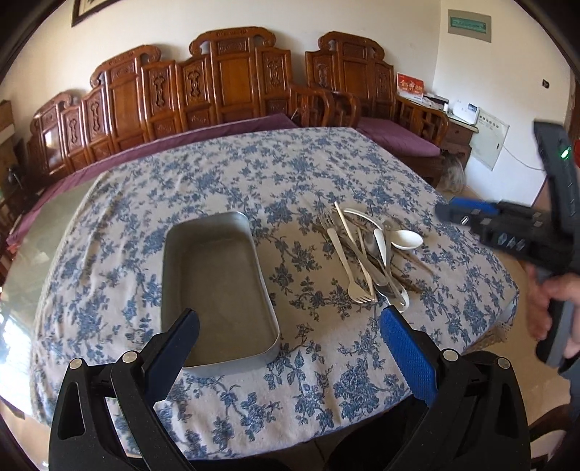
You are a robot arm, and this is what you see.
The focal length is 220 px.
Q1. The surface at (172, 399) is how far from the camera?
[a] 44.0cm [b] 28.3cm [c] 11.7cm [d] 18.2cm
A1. d

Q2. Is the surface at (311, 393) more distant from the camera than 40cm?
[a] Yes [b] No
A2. b

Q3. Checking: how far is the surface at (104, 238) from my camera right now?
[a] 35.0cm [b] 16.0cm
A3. a

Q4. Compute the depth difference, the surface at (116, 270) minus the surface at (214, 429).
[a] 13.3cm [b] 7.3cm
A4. a

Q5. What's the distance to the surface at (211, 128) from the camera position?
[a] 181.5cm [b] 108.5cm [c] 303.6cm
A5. b

